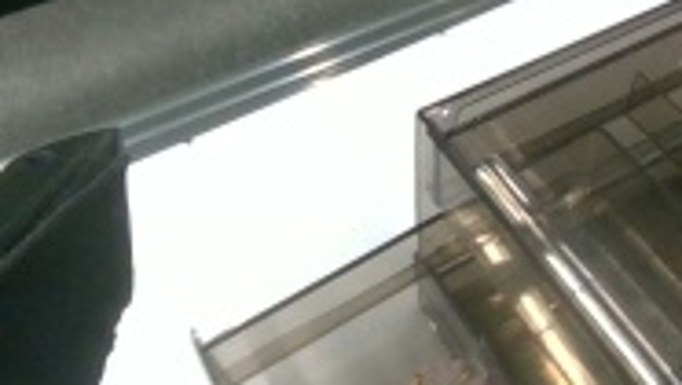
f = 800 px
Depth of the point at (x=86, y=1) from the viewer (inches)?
52.9 in.
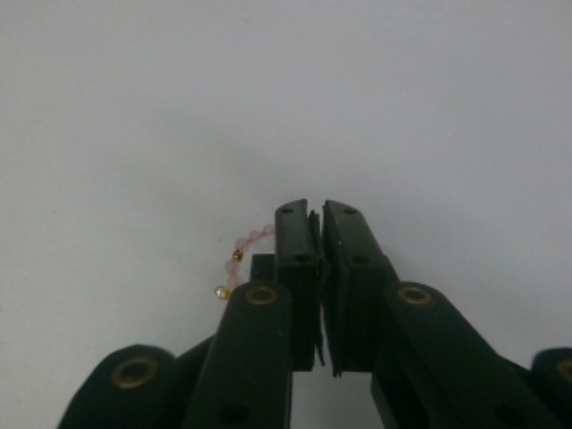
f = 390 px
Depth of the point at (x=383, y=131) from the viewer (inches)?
6.4 in.
